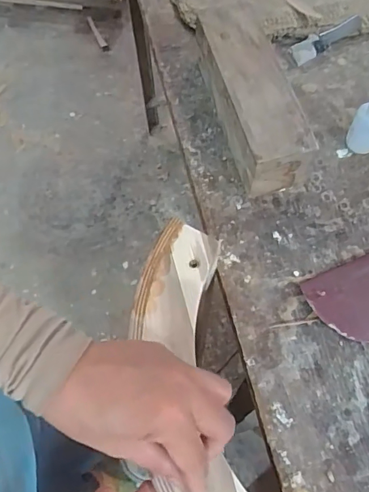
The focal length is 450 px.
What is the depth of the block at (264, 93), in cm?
48.1
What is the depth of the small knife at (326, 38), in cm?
55.6
